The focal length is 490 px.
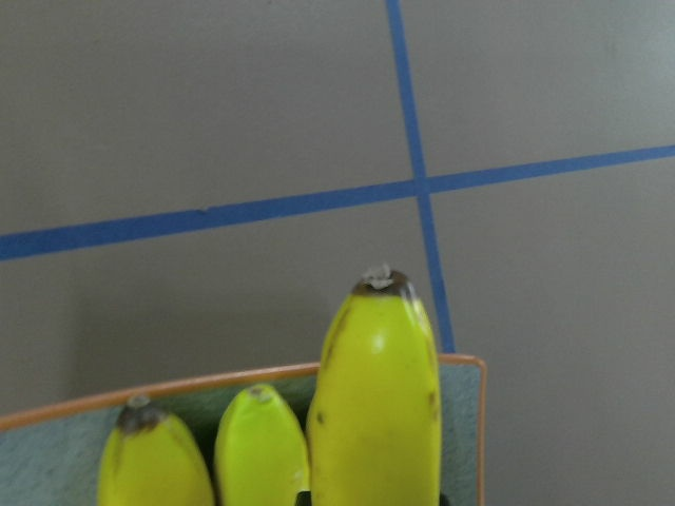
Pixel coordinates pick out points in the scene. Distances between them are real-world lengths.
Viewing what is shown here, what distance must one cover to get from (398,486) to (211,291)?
14.1 centimetres

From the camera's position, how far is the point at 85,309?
0.208 metres

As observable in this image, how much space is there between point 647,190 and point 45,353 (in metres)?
0.458

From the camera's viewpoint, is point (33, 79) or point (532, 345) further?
point (532, 345)

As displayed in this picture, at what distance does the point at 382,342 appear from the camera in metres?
0.129

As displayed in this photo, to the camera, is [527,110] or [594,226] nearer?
[527,110]

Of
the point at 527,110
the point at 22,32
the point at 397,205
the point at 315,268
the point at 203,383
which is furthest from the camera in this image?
the point at 527,110

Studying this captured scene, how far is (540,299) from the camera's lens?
0.354 m

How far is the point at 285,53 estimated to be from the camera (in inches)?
10.01

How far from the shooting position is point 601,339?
0.391 meters

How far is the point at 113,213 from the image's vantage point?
214 millimetres

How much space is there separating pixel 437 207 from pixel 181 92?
0.531 ft

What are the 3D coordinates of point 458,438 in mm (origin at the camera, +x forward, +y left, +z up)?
(235, -58, -88)

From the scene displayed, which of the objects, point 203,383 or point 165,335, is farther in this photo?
point 165,335

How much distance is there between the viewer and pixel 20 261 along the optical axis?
197 millimetres

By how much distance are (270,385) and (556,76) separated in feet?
1.035

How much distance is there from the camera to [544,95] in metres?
0.356

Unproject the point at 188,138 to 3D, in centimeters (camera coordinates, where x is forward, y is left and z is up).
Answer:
(23.0, 7.0, 5.5)

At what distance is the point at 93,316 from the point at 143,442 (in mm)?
87

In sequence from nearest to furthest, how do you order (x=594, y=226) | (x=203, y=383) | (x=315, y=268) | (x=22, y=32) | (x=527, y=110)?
1. (x=203, y=383)
2. (x=22, y=32)
3. (x=315, y=268)
4. (x=527, y=110)
5. (x=594, y=226)

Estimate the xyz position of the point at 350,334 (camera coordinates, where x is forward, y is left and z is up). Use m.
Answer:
(0.133, -0.004, -0.022)

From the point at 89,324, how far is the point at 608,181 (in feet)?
1.263

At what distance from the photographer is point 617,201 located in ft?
1.319
